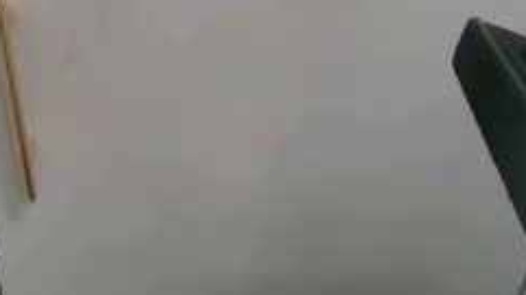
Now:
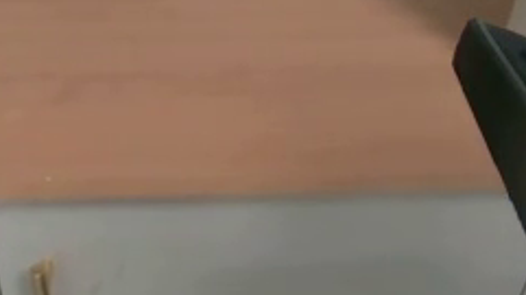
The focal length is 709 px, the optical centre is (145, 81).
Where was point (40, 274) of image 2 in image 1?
out of view
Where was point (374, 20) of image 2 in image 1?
out of view
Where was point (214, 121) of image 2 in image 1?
out of view
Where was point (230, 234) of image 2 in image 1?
out of view
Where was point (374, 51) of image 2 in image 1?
out of view
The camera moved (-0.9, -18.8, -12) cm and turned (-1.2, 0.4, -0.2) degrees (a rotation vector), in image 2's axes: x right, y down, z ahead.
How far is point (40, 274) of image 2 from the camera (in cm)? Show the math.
Match in image 1: out of view, so can't triangulate
Depth by eye ~ 50.1 cm
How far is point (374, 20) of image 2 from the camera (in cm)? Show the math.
Match in image 1: out of view, so can't triangulate
Depth by eye ~ 61.3 cm
